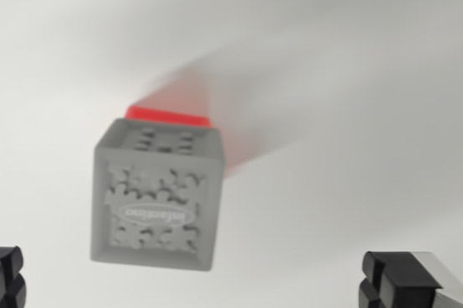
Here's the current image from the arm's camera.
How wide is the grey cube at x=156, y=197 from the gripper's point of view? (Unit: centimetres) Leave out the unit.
5.5
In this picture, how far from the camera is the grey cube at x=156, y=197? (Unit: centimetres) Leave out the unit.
18.5
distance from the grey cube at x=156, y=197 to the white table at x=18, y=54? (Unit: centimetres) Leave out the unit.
15.2
